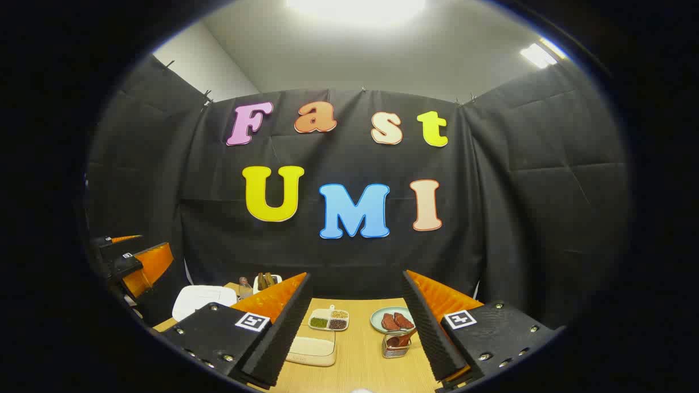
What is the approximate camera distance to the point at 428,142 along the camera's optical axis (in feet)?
3.302

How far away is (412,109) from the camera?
1.048 m

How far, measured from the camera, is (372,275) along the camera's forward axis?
2.853ft

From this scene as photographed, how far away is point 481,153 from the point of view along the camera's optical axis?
921mm

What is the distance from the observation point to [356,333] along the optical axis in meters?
0.492

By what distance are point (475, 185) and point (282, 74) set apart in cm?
255.7

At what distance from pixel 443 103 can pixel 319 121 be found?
939 mm

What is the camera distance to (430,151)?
0.998m

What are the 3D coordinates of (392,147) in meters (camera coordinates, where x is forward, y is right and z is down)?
(0.980, 0.240, -0.314)

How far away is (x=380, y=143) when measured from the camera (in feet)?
3.202

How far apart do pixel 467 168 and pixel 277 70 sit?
247.2 cm

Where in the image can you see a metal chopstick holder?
[395,346]

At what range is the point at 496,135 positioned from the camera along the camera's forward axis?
2.599 ft

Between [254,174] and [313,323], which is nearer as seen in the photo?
[313,323]

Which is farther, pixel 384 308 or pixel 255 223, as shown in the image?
pixel 255 223

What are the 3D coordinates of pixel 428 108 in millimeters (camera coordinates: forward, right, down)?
(1064, 544, -700)

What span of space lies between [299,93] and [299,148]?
1.561 ft

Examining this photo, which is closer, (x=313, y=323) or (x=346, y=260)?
(x=313, y=323)

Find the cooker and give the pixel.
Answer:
(200, 300)
